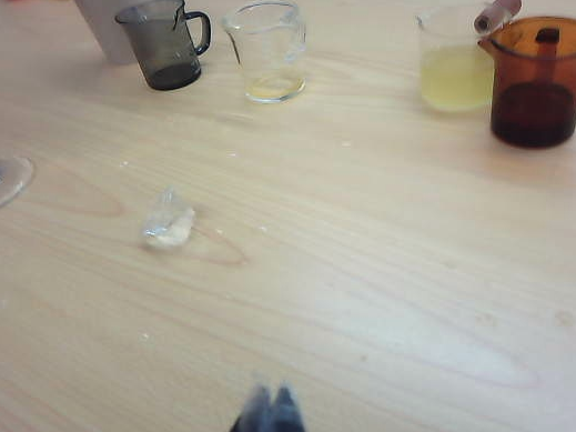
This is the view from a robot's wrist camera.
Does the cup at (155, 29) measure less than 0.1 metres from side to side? Yep
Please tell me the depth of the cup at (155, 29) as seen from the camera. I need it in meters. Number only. 0.410
